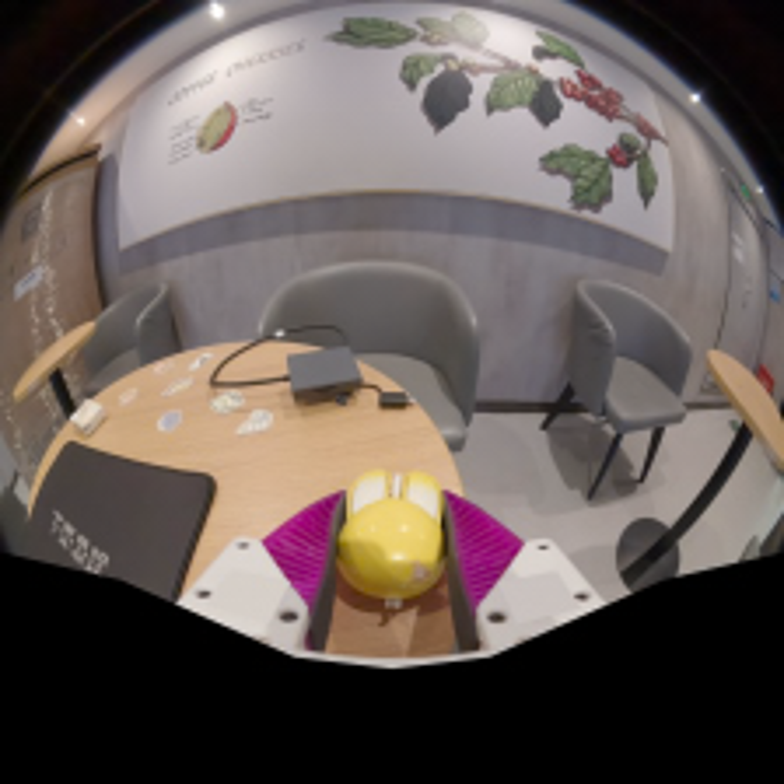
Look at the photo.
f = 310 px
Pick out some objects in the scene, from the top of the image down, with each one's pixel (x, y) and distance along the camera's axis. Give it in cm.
1. gray chair: [407, 323]; 105.9 cm
2. gray chair: [628, 362]; 117.2 cm
3. white sticker: [229, 400]; 31.2 cm
4. round wooden table: [159, 414]; 28.5 cm
5. white sticker: [173, 418]; 28.2 cm
6. white sticker: [257, 421]; 28.4 cm

